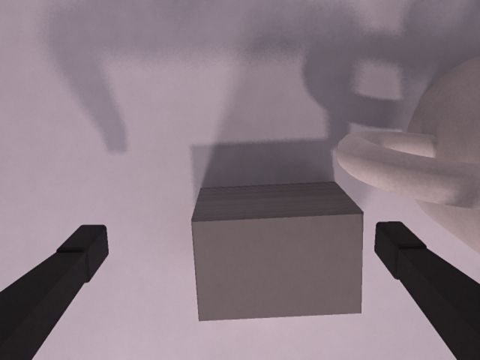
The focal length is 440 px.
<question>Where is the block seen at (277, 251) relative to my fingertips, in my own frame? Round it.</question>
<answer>Right: 1 centimetre, then down: 1 centimetre, then forward: 1 centimetre</answer>
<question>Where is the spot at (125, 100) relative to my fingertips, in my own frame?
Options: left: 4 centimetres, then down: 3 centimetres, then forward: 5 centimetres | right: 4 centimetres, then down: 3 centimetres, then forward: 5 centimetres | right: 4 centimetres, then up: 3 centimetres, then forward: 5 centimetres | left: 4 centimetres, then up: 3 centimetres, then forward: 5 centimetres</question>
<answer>left: 4 centimetres, then up: 3 centimetres, then forward: 5 centimetres</answer>
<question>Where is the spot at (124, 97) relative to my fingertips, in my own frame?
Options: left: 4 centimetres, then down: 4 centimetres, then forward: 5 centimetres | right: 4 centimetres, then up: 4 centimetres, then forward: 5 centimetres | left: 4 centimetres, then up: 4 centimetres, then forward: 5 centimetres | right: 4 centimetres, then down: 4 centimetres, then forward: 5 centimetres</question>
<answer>left: 4 centimetres, then up: 4 centimetres, then forward: 5 centimetres</answer>
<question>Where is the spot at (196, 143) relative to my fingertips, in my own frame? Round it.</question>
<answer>Left: 2 centimetres, then up: 2 centimetres, then forward: 5 centimetres</answer>
